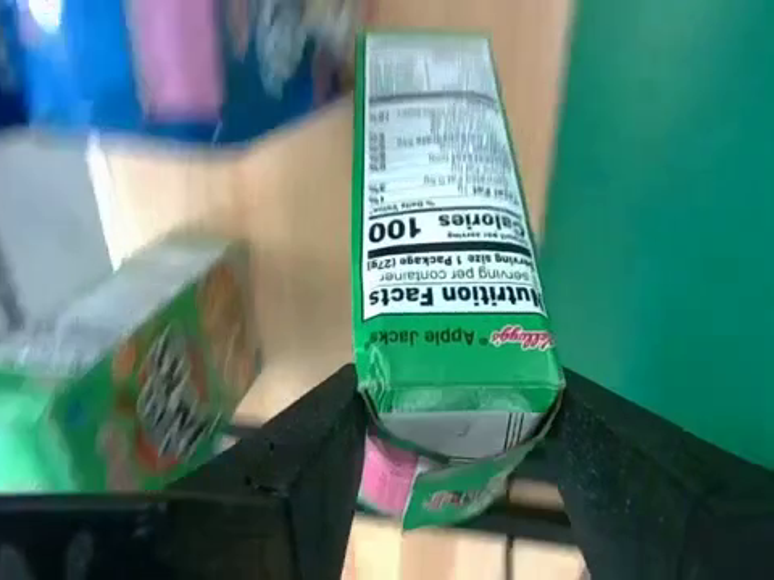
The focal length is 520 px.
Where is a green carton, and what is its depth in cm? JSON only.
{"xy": [458, 369], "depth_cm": 9.0}
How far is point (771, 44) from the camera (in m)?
0.209
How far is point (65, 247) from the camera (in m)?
1.317
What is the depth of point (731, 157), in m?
0.230
